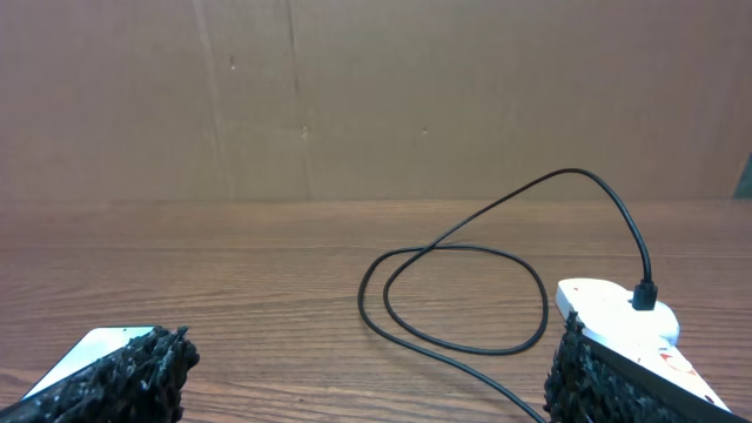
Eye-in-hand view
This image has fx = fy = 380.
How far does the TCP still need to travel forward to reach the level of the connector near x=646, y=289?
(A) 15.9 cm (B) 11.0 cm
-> (A)
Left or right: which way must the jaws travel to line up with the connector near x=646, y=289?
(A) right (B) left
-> (A)
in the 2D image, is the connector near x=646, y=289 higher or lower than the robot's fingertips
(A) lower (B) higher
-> (B)
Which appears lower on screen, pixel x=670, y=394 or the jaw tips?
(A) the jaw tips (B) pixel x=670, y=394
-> (B)
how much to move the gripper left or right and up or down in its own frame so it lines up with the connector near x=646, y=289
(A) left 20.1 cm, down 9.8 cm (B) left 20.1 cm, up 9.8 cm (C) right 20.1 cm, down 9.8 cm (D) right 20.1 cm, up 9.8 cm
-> (C)
